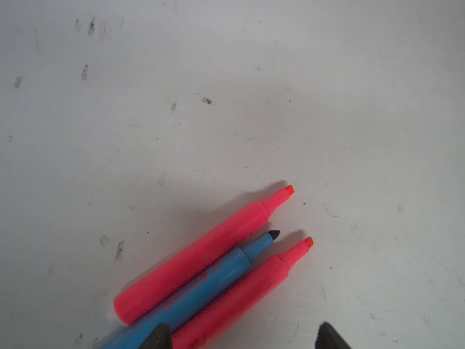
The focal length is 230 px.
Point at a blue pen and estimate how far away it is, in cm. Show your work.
Pixel: (192, 300)
Opposite edges: (169, 297), (187, 321)
Apparent size = sqrt((187 - 169)**2 + (321 - 297)**2) = 30 px
Actual size ~ 1.5 cm
Distance from the camera = focal length * actual size / apparent size = 230 * 1.5 / 30 = 11.5 cm
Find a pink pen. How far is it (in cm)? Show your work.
Pixel: (199, 255)
Opposite edges: (117, 315), (291, 185)
Apparent size = sqrt((291 - 117)**2 + (315 - 185)**2) = 217 px
Actual size ~ 11.8 cm
Distance from the camera = focal length * actual size / apparent size = 230 * 11.8 / 217 = 12.5 cm
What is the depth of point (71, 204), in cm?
13.6
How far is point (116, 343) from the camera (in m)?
0.113
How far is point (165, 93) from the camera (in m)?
0.164
